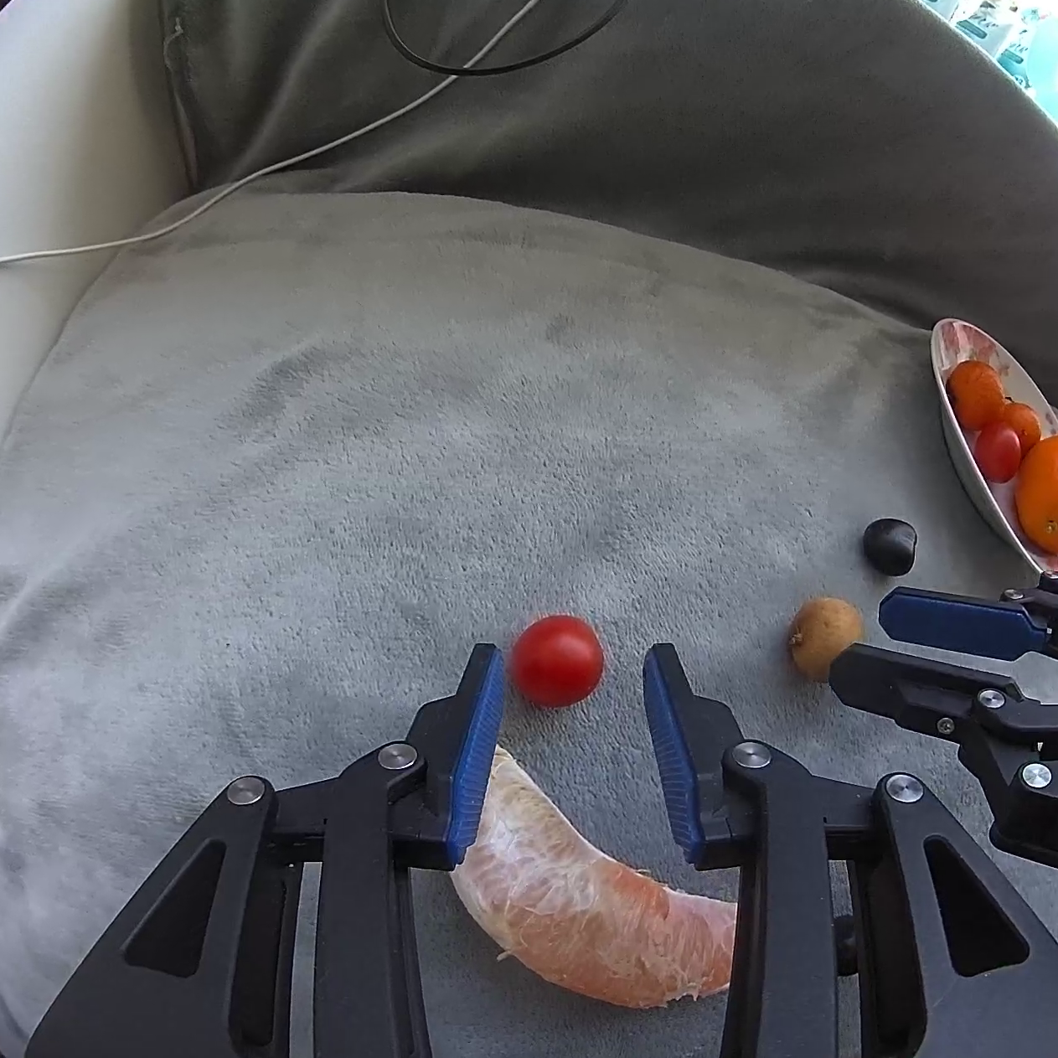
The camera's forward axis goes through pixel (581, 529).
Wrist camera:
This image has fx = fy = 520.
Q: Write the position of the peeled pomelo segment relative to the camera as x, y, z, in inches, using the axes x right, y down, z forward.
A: 0.1, 3.6, 3.9
